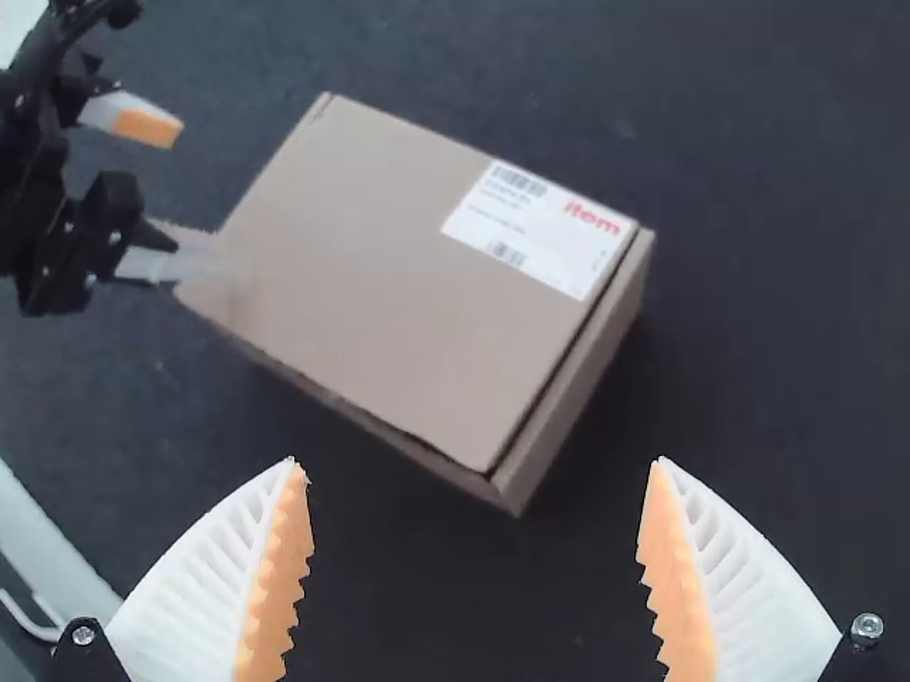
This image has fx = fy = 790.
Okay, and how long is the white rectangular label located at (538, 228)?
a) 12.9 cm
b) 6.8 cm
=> b) 6.8 cm
